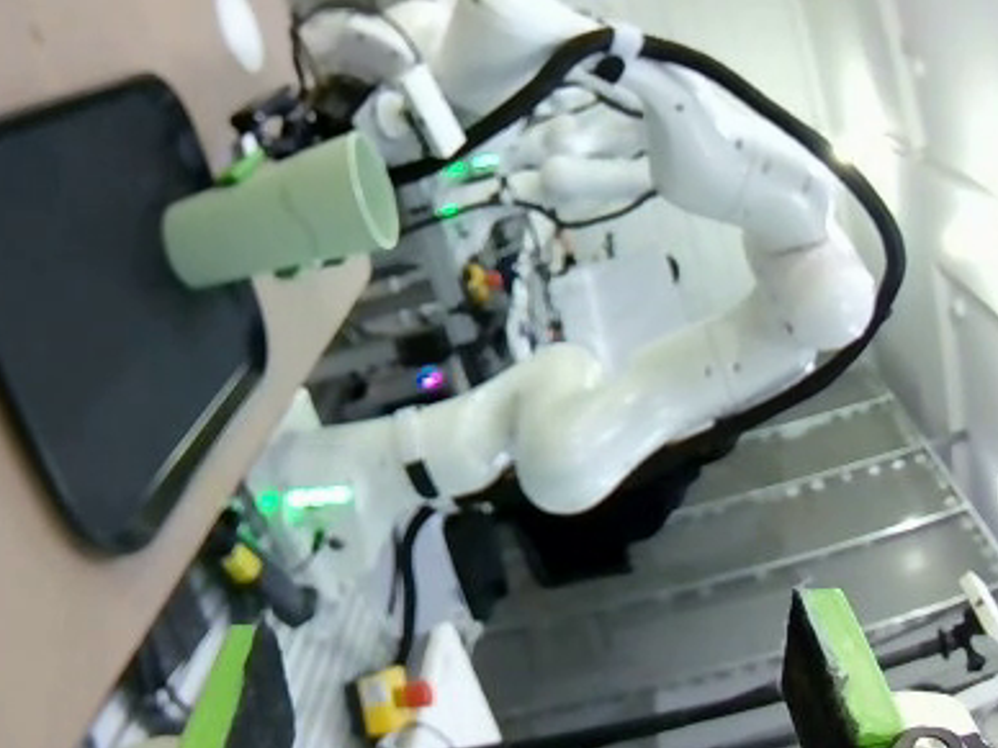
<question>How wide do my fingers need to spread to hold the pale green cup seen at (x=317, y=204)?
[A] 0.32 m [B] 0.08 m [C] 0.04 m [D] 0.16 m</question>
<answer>[B]</answer>
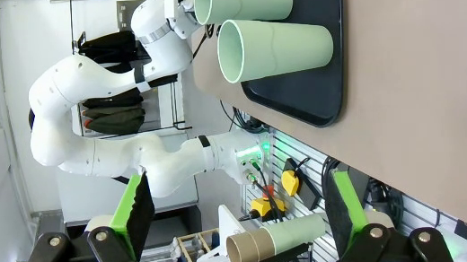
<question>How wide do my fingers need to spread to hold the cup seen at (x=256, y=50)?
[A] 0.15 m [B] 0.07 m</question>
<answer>[B]</answer>
